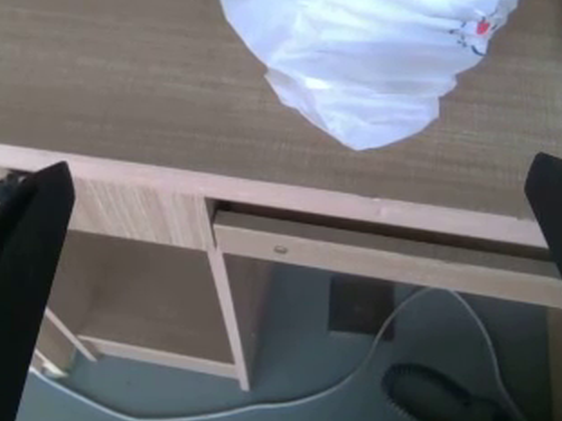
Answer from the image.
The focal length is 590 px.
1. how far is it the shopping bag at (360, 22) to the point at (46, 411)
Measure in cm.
~84.5 cm
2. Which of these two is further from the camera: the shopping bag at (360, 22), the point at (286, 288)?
the point at (286, 288)
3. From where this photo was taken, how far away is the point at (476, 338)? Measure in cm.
~98.5 cm
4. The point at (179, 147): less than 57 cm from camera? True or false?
true
